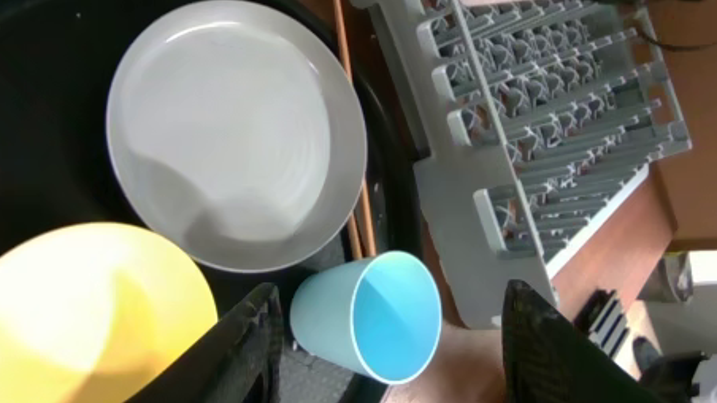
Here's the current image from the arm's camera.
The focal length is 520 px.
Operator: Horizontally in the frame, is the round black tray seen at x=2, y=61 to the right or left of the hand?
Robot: left
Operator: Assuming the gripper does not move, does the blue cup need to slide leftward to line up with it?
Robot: no
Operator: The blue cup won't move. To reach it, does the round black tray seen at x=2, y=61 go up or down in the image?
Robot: down
